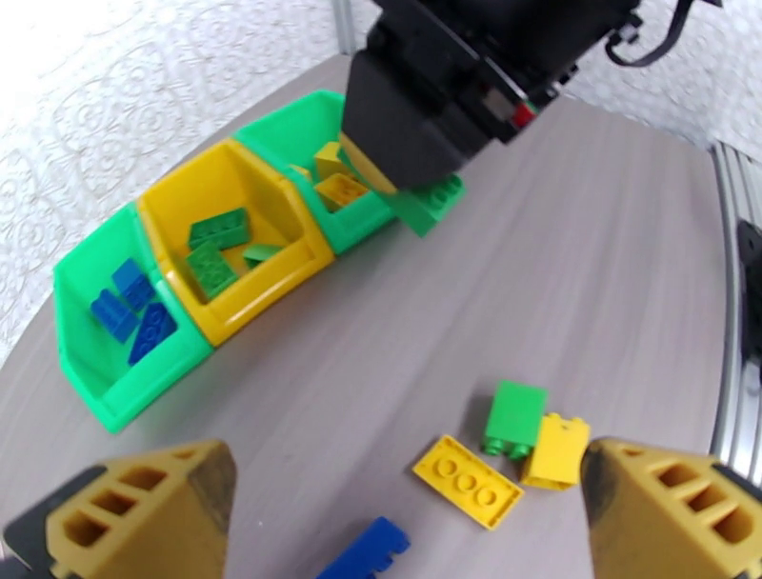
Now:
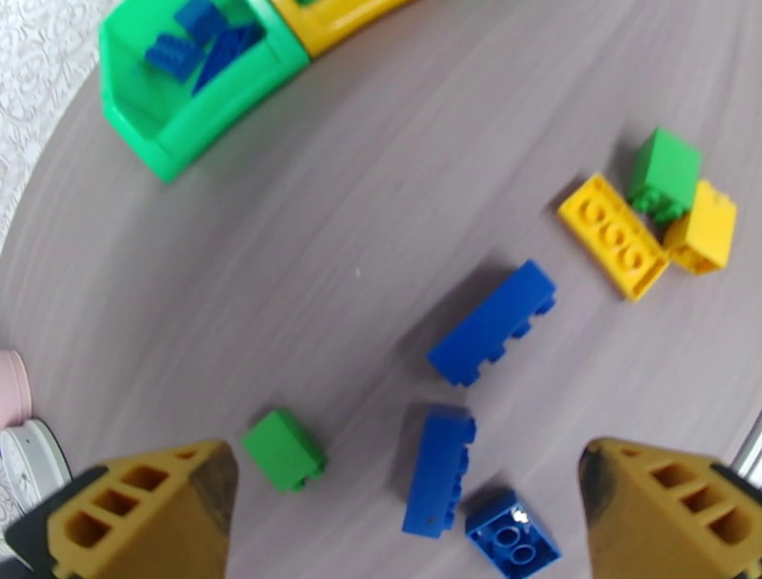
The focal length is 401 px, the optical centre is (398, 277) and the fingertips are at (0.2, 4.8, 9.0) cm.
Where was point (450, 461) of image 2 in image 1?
out of view
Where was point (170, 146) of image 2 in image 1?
[113, 406]
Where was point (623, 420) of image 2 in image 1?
out of view
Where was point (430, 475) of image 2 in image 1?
out of view
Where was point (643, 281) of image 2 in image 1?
[499, 512]
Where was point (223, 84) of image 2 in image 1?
[148, 364]
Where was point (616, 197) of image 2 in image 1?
[466, 450]
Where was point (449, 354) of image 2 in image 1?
out of view
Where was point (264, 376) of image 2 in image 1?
out of view
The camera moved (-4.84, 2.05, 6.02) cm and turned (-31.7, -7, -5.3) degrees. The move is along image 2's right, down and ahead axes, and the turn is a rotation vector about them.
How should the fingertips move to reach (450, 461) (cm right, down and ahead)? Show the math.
Same point in image 1: out of view, so can't triangulate
Depth: about 16.6 cm
Right of the camera: about 2.4 cm
Down from the camera: about 8.4 cm
Offset = (right, down, depth) - fingertips = (2.4, 8.4, 16.6) - (0.2, 4.8, 9.0) = (2.2, 3.6, 7.6) cm
Between the fingers? no
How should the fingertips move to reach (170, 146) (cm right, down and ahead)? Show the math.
Same point in image 1: (113, 406)
Lens distortion: too large to triangulate
Depth: about 20.4 cm
Right of the camera: about -14.1 cm
Down from the camera: about -8.1 cm
Offset = (right, down, depth) - fingertips = (-14.1, -8.1, 20.4) - (0.2, 4.8, 9.0) = (-14.3, -12.9, 11.4) cm
Between the fingers? no
